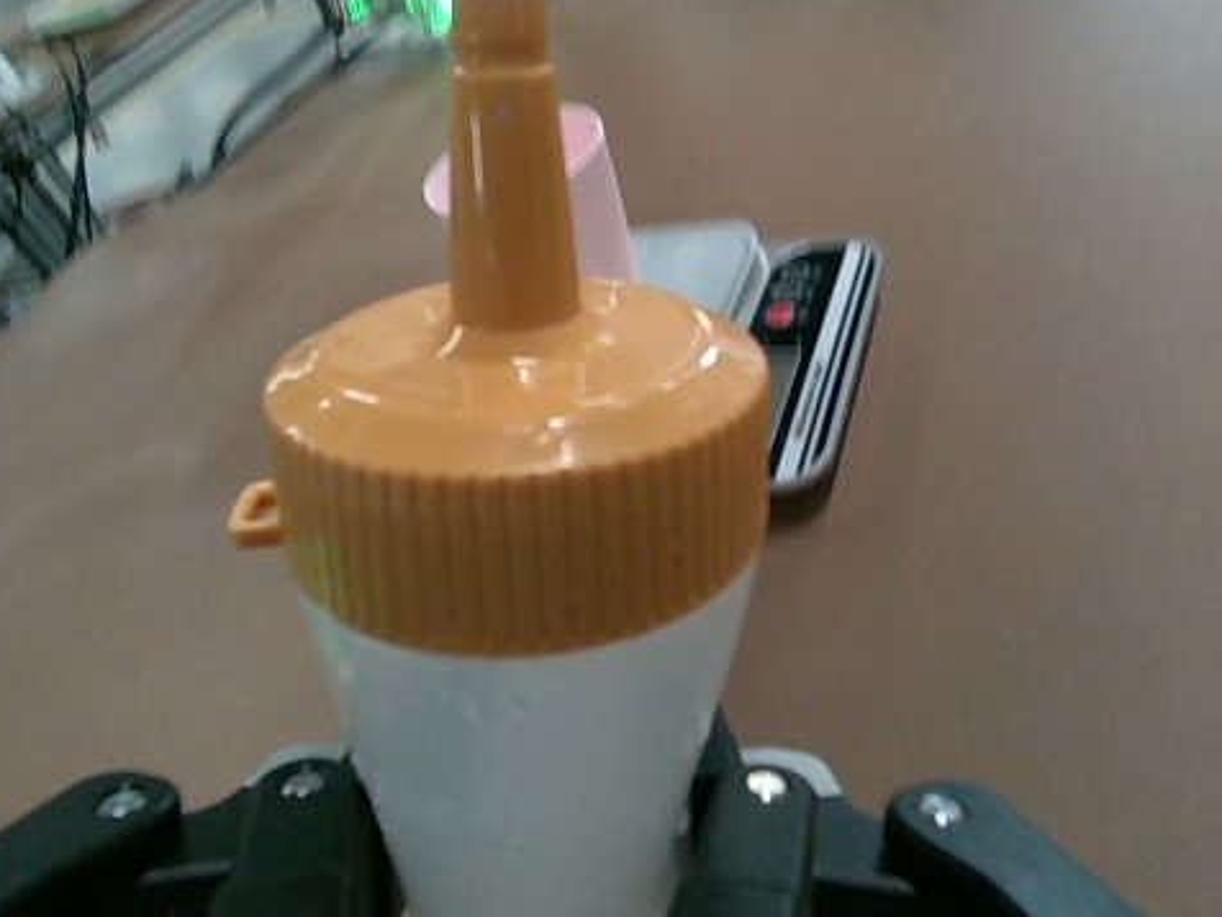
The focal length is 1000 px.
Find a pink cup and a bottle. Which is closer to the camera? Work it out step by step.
Pink cup: at (594, 193), depth ≈ 38.1 cm
Bottle: at (514, 502), depth ≈ 7.7 cm
Compare the depths: 7.7 < 38.1
Closer: bottle
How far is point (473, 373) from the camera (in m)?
0.088
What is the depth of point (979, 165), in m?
0.499
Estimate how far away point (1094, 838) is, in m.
0.255
